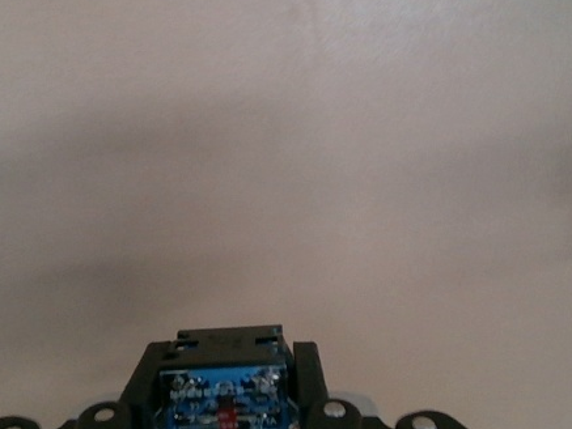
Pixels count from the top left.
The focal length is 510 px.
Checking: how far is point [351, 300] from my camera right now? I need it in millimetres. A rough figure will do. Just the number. 346
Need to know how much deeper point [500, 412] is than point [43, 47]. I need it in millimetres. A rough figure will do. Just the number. 97
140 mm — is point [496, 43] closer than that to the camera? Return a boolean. false
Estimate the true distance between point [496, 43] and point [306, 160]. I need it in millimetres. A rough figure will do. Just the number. 134
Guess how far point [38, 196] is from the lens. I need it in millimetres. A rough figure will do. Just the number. 310
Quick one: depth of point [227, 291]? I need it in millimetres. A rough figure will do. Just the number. 338
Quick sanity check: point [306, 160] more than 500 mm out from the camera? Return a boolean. false
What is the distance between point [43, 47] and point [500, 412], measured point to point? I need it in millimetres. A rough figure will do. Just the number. 395
